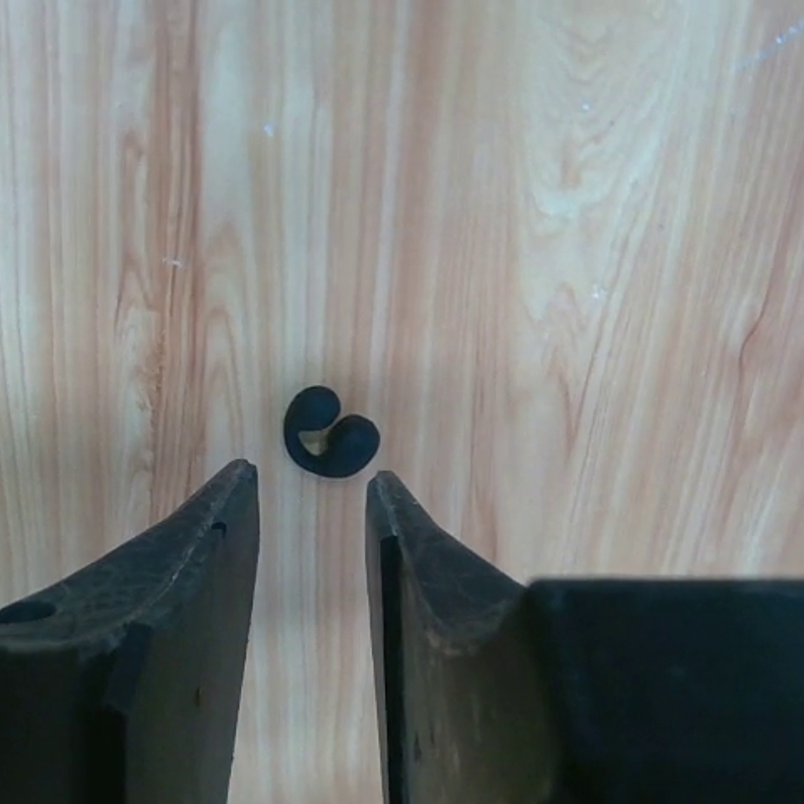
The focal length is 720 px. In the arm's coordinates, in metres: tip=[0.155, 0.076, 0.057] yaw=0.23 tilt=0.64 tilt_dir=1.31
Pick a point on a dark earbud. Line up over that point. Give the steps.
Dark earbud: pixel (352, 439)
Going straight down, the gripper lands at: (257, 410)
Offset right in the image ≈ 0.025 m
Offset up in the image ≈ -0.010 m
Image right, in the arm's axes = (cos(yaw), sin(yaw)) = (cos(0.23), sin(0.23)) = (0.974, 0.228)
Image up, in the arm's axes = (-sin(yaw), cos(yaw)) = (-0.228, 0.974)
Move = offset right · image right + offset up · image up = 0.025 · (0.974, 0.228) + (-0.010) · (-0.228, 0.974) = (0.027, -0.004) m
Goal = tip + move = (0.155, 0.076) + (0.027, -0.004) = (0.182, 0.072) m
Length of the move = √(0.027² + (-0.004)²) = 0.027 m
Already lined up (within 0.02 m)? 0.027 ≥ 0.02, so no
